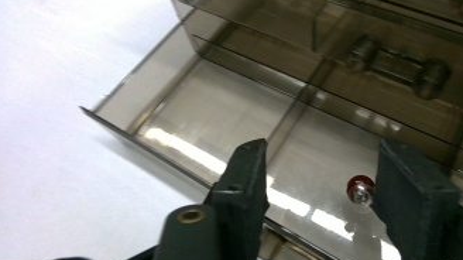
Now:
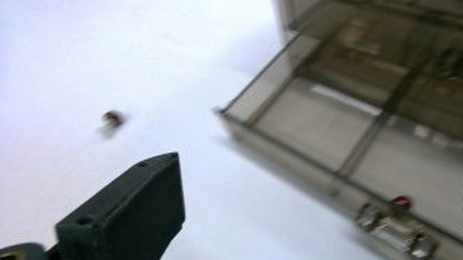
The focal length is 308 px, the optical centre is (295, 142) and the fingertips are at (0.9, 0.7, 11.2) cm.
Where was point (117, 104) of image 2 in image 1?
out of view
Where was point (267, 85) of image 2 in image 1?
[164, 69]
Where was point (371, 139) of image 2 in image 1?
[286, 135]
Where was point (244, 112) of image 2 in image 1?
[129, 109]
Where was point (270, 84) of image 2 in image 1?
[168, 67]
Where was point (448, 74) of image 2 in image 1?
[361, 67]
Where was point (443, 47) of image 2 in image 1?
[355, 33]
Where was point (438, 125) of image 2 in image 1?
[359, 120]
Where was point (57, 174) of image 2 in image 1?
out of view
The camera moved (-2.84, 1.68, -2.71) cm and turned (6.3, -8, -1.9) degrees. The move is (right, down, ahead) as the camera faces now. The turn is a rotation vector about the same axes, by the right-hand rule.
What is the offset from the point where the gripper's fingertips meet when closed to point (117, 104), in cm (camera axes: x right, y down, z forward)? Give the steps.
Match in image 1: out of view, so can't triangulate
Depth by eye: about 23.9 cm
Right of the camera: about -14.0 cm
Down from the camera: about -2.9 cm
From the fingertips = (right, down, depth) - fingertips = (-14.0, -2.9, 23.9) - (0.9, 0.7, 11.2) = (-14.9, -3.6, 12.7) cm
Would the fingertips close on that exact spot? no
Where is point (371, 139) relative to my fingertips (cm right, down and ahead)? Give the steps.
Match in image 1: (286, 135)
Lens distortion: small
Without the rotation = (286, 135) rotated by (-6.3, 8, 1.9) degrees = (329, 169)
Shift in x = 329 - 371 = -42 px
Pixels from centre = 329 - 295 = 34 px
Depth = (focal length * move right - pixels from centre * move ahead) / shift = (308 * (-2.84) - 34 * (-2.71)) / (-42) = (-874.72 - (-92.14)) / (-42) = -782.58 / (-42) = 18.6 cm
Right of the camera = (x - centre x) * depth / focal length = (371 - 295) * 18.6 / 308 = 4.6 cm
Down from the camera = (y - centre y) * depth / focal length = (139 - 142) * 18.6 / 308 = -0.2 cm
From the fingertips = (right, down, depth) - fingertips = (4.6, -0.2, 18.6) - (0.9, 0.7, 11.2) = (3.7, -0.9, 7.4) cm
Would the fingertips close on that exact spot? no
